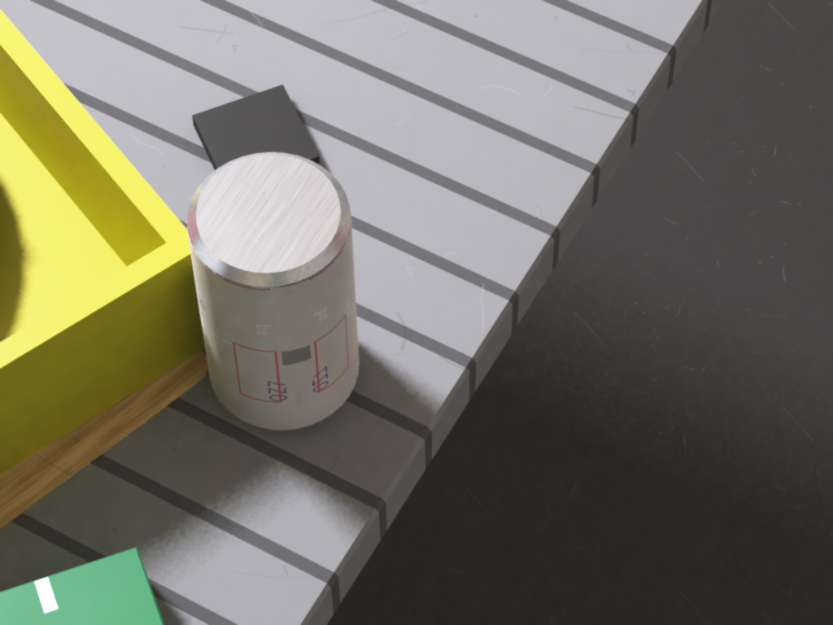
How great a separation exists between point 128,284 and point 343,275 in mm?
94

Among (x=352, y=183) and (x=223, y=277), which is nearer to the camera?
(x=223, y=277)

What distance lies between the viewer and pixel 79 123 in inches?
42.36

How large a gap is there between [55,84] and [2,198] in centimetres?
8.0

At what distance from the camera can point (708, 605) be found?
1999 mm

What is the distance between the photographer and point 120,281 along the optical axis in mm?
1031

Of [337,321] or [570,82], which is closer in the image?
[337,321]

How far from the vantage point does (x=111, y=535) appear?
1.052 metres

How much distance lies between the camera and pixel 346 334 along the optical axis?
1042 millimetres

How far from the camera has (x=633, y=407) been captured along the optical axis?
2.099 m

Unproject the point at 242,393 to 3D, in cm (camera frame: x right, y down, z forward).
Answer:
(-7.4, 3.4, 105.5)

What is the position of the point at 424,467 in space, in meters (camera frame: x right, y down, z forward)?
(0.003, 0.069, 1.096)

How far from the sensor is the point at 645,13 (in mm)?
1203

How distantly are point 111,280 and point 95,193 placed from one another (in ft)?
0.259

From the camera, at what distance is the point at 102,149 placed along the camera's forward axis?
1068mm

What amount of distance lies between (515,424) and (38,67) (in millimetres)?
1049

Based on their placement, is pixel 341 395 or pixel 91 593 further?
pixel 341 395
